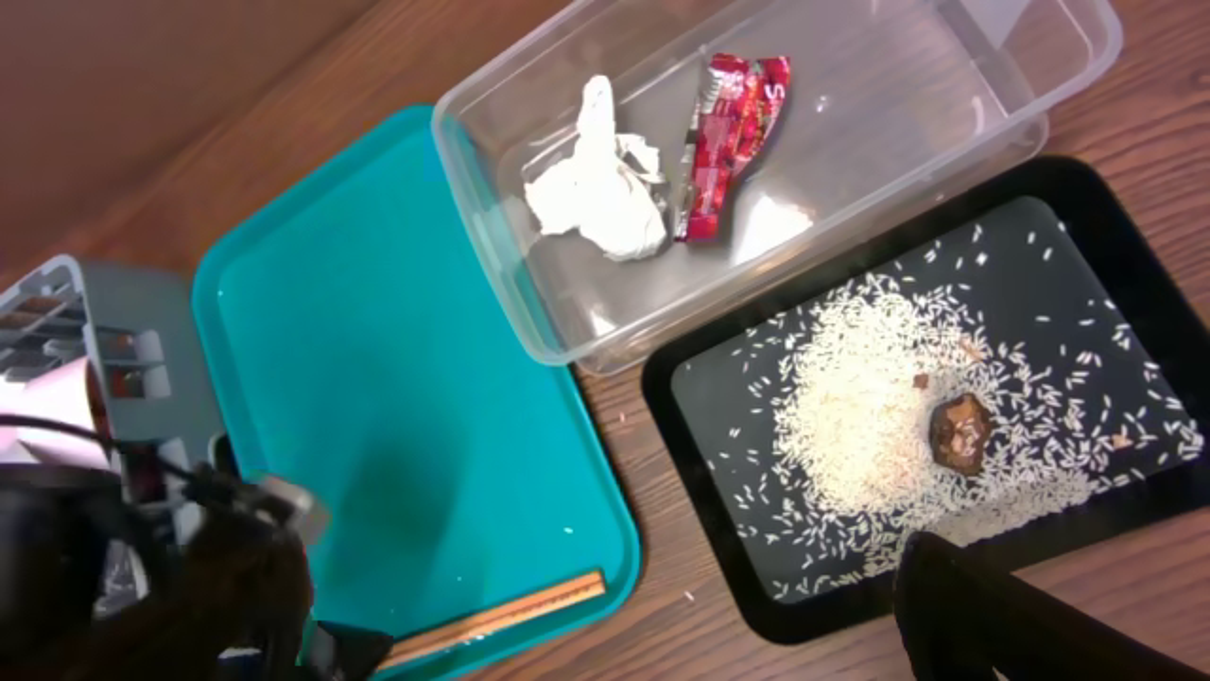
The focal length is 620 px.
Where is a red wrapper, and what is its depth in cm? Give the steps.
Position in the image: (745, 91)
Endpoints: (689, 135), (756, 156)
Size in the image = √((756 - 689)² + (156 - 135)²) = 70 px
Actual size ≈ 4.4 cm
Distance from the camera = focal length · actual size / size in the image = 620 · 4.4 / 70 = 39.0 cm
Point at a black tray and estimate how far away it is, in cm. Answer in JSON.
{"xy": [1055, 180], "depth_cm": 34.0}
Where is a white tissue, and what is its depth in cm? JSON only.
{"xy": [590, 195], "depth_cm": 40.2}
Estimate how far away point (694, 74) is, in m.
0.421
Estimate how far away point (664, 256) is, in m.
0.420
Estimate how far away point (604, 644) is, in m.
0.417
